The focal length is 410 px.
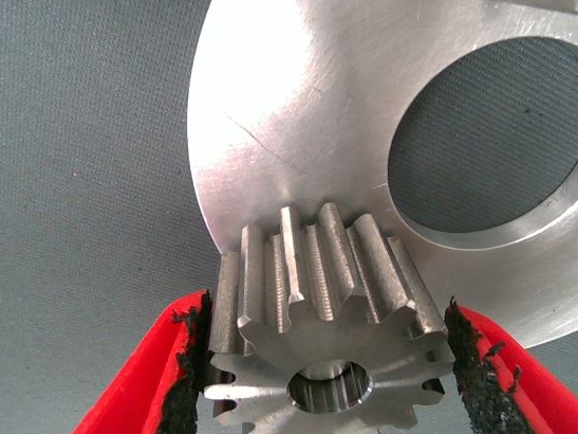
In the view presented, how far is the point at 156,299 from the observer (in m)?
0.120

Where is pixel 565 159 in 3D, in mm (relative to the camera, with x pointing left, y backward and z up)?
(-68, -101, 14)

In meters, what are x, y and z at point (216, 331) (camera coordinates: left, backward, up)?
(0.014, -0.077, -0.021)

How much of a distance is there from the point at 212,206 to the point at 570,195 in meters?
0.087

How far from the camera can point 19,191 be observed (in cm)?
10.0

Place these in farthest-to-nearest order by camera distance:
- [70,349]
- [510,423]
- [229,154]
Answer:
[70,349] > [229,154] > [510,423]

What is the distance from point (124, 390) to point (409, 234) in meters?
0.070

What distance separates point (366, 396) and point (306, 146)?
0.172 feet

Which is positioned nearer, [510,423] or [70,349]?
[510,423]

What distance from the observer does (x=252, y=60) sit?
7.8 cm

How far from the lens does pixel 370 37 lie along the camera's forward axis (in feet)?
0.252

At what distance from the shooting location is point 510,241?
106 mm

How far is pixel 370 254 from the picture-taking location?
0.274 feet

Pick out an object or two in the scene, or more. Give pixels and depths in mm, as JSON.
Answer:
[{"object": "round steel plate", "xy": [304, 112], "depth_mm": 84}, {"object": "larger gear", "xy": [330, 362], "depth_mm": 84}]

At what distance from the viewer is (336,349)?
0.075 m

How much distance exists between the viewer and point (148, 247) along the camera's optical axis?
11.0 centimetres

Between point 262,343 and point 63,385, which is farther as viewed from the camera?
point 63,385

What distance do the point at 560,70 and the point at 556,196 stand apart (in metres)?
0.032
